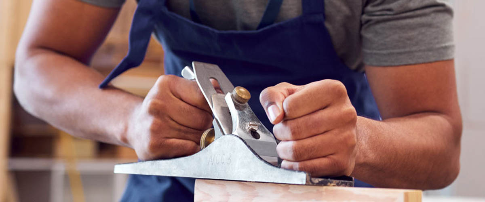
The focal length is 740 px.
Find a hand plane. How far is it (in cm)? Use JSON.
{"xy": [228, 141], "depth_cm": 68.9}
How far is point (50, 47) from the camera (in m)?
1.009
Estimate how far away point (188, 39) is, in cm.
96.2
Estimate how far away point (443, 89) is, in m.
0.874
